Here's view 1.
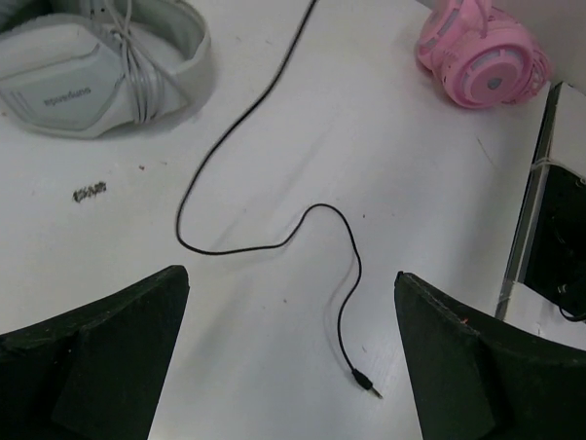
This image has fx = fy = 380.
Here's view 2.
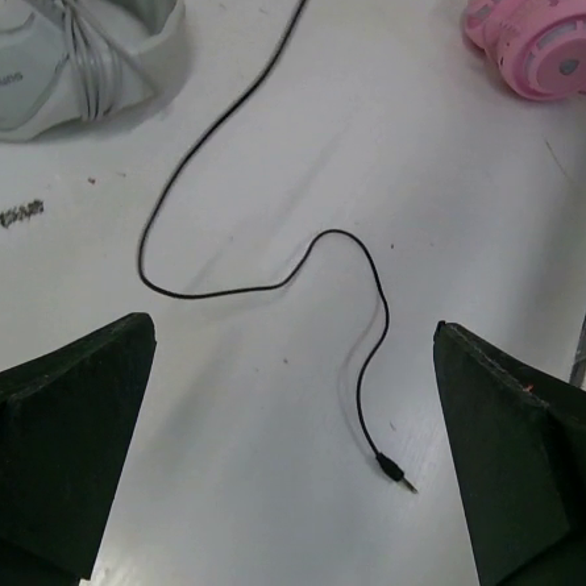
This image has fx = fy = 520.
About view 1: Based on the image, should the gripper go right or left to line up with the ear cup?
right
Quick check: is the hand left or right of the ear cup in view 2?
left
